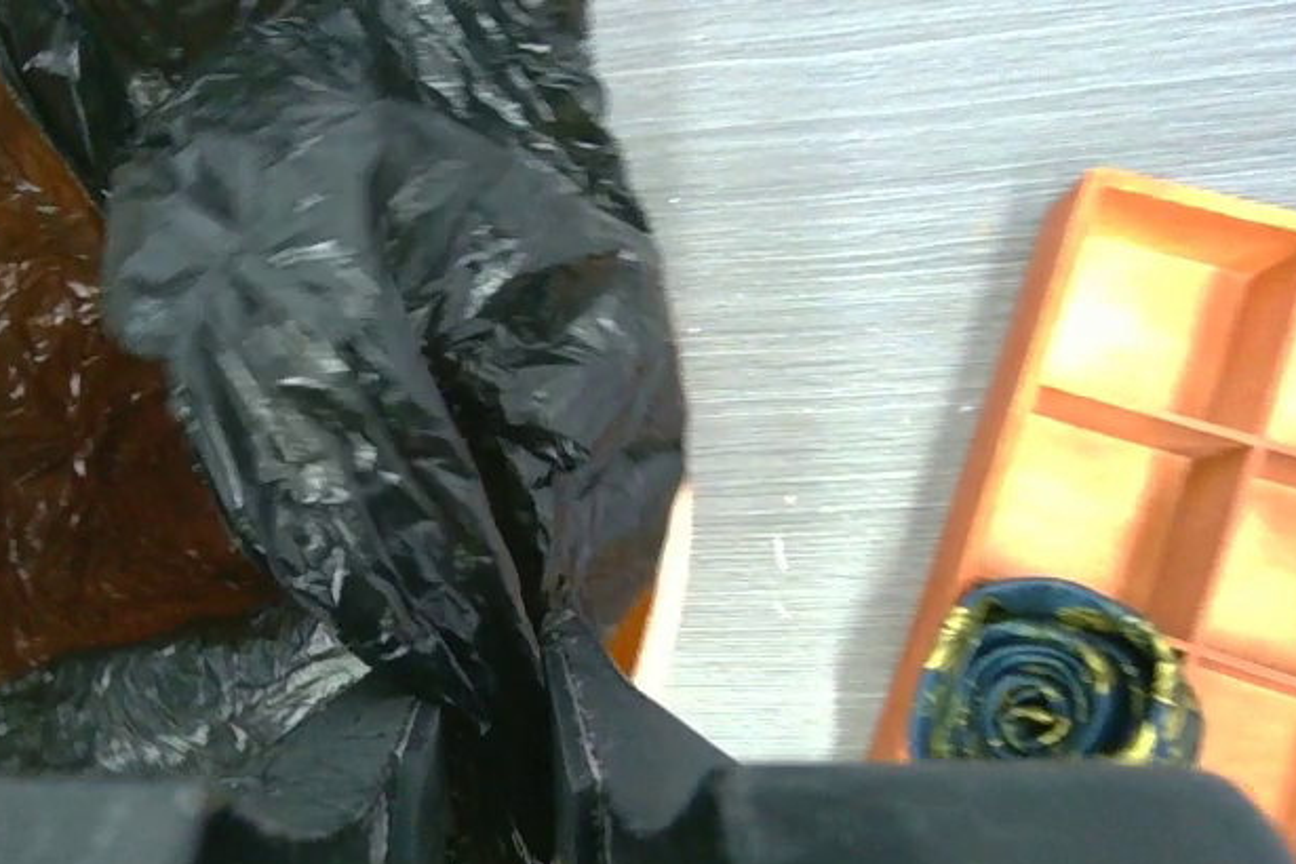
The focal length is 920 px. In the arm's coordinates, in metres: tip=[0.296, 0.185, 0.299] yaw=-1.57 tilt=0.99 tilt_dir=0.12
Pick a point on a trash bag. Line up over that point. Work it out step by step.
Trash bag: at (315, 194)
Where the gripper would land: (622, 619)
Error right in the picture: about -0.015 m
Error up in the picture: about 0.055 m
Picture right, in the arm's axes = (cos(yaw), sin(yaw)) = (cos(-1.57), sin(-1.57)) = (0.001, -1.000)
Picture up, in the arm's axes = (-sin(yaw), cos(yaw)) = (1.000, 0.001)
Move = error right * picture right + error up * picture up = -0.015 * (0.001, -1.000) + 0.055 * (1.000, 0.001) = (0.055, 0.015) m
Goal = tip + move = (0.296, 0.185) + (0.055, 0.015) = (0.351, 0.200) m
Distance to move = sqrt(0.055^2 + 0.015^2) = 0.057 m
Already lined up (within 0.02 m)? 0.057 >= 0.02, so no
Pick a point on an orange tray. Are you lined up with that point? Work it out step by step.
Orange tray: at (1195, 464)
Where the gripper would land: (622, 619)
Error right in the picture: about 0.246 m
Error up in the picture: about 0.064 m
Picture right, in the arm's axes = (cos(yaw), sin(yaw)) = (cos(-1.57), sin(-1.57)) = (0.001, -1.000)
Picture up, in the arm's axes = (-sin(yaw), cos(yaw)) = (1.000, 0.001)
Move = error right * picture right + error up * picture up = 0.246 * (0.001, -1.000) + 0.064 * (1.000, 0.001) = (0.064, -0.246) m
Goal = tip + move = (0.296, 0.185) + (0.064, -0.246) = (0.360, -0.061) m
Distance to move = sqrt(0.064^2 + (-0.246)^2) = 0.254 m
Lined up (within 0.02 m)? 0.254 >= 0.02, so no
